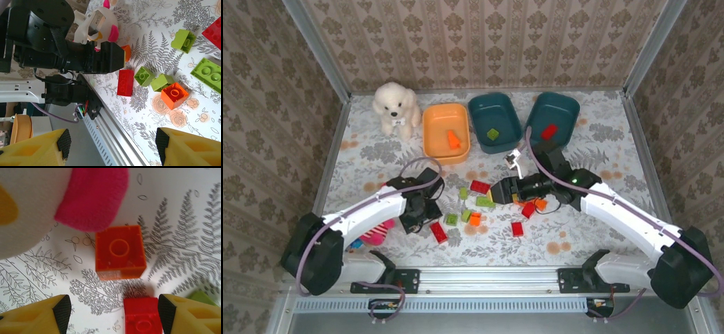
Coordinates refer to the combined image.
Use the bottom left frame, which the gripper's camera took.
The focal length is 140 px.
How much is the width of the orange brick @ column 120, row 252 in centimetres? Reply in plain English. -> Something like 3.1 cm.
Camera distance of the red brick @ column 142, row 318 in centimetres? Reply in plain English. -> Roughly 10.7 cm.
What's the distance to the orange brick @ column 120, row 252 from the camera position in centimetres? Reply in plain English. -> It's roughly 9.3 cm from the lens.
